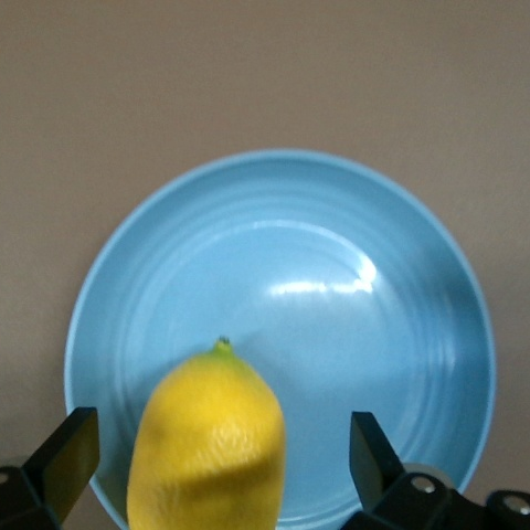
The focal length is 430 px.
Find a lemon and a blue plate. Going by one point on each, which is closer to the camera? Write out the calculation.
Lemon: at (210, 442), depth: about 14.6 cm
Blue plate: at (337, 276), depth: about 21.9 cm
Depths: 14.6 < 21.9
Closer: lemon
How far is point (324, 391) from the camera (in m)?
0.211
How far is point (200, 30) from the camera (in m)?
0.228
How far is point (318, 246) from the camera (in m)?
0.219
